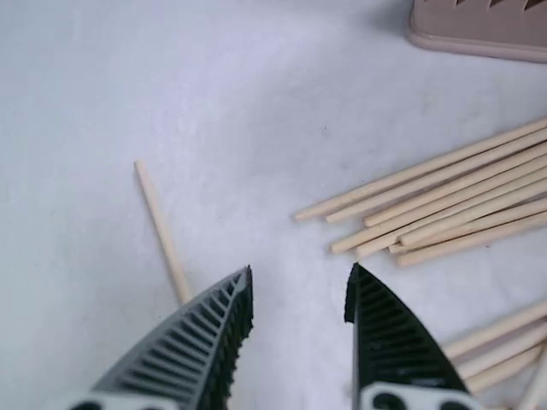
The lone chopstick @ column 162, row 231 — depth?
1: 21.3 cm 2: 35.1 cm 3: 13.0 cm
1: 21.3 cm

If I drew a straight line from the lone chopstick @ column 162, row 231 to the point at column 390, row 124, how long would it be?
1: 25.8 cm 2: 13.8 cm
2: 13.8 cm

Depth reading at the point at column 307, row 207?
1: 20.3 cm 2: 10.8 cm 3: 37.8 cm 4: 70.6 cm
1: 20.3 cm

